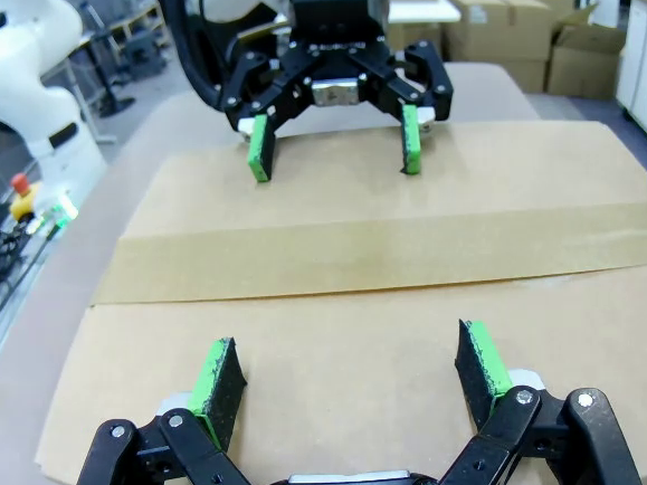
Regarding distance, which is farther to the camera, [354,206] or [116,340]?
[354,206]

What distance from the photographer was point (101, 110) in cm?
303.2

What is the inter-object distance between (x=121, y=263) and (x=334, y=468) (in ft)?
0.51

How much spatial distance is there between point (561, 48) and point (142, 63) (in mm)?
3606

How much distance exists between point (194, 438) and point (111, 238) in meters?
0.38

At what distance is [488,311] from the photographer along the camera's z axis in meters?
0.15

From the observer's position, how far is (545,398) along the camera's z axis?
0.306ft

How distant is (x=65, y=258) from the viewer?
398mm

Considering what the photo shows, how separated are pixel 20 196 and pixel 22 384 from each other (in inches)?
23.58

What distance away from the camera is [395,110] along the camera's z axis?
257 mm

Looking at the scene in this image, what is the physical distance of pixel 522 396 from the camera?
0.298 feet

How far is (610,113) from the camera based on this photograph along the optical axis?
6.973ft

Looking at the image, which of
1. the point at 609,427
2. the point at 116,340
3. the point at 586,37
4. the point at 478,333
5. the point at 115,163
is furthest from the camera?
the point at 586,37

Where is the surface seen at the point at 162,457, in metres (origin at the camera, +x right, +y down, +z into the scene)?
(-0.042, 0.056, 0.090)

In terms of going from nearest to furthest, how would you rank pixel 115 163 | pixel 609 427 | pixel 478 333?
pixel 609 427, pixel 478 333, pixel 115 163

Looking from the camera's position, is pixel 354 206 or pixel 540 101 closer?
pixel 354 206

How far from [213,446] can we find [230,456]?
0.05 m

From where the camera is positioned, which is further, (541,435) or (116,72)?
(116,72)

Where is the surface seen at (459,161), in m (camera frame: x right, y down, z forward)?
(0.083, -0.050, 0.238)

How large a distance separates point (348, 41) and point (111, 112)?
3387 millimetres

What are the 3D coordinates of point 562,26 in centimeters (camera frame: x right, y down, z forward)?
(159.9, -146.1, 214.0)

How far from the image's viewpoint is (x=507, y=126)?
0.837ft

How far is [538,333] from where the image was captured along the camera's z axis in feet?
0.46
